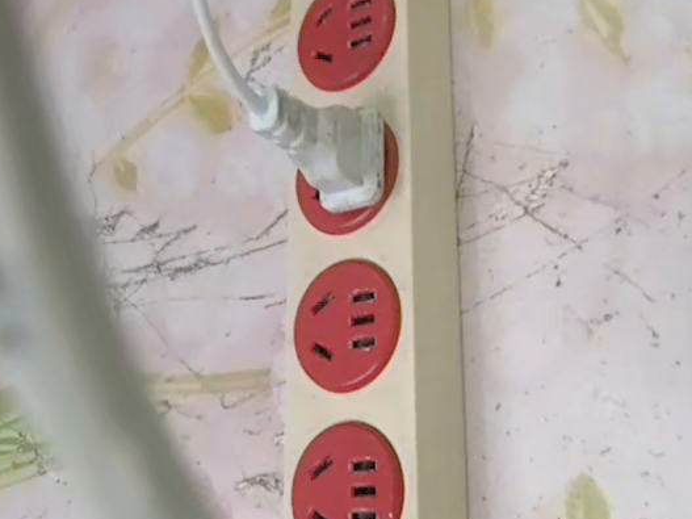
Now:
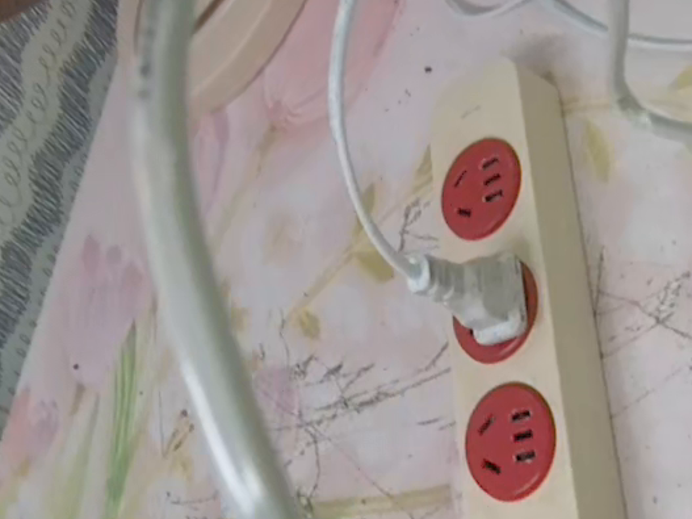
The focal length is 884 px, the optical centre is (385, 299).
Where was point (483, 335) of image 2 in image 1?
[331, 200]
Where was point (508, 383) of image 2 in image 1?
[353, 259]
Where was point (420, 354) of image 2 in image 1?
[253, 220]
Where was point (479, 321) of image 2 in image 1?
[329, 181]
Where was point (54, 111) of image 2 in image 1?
out of view
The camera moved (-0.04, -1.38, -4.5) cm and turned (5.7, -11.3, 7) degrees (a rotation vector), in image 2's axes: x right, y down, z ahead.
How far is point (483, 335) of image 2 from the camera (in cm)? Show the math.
In image 1: (331, 200)
Lens distortion: small, but non-square pixels can throw off triangulation
Estimated depth ≈ 30.4 cm
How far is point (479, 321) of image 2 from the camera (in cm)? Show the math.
In image 1: (329, 181)
Lens distortion: small, but non-square pixels can throw off triangulation
Estimated depth ≈ 29.6 cm
